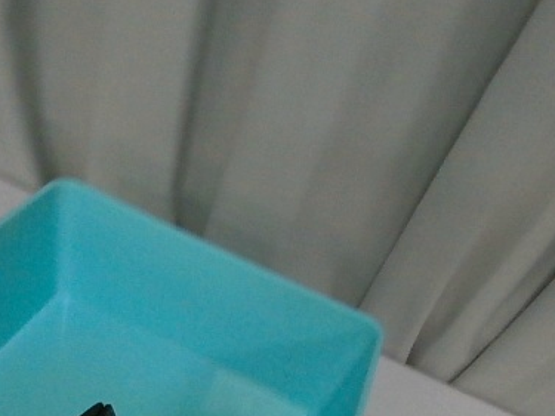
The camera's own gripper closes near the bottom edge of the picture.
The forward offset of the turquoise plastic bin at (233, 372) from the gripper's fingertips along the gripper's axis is 28cm.
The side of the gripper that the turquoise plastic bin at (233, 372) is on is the left.
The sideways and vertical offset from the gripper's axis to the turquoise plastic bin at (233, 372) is 5cm to the left and 21cm down.
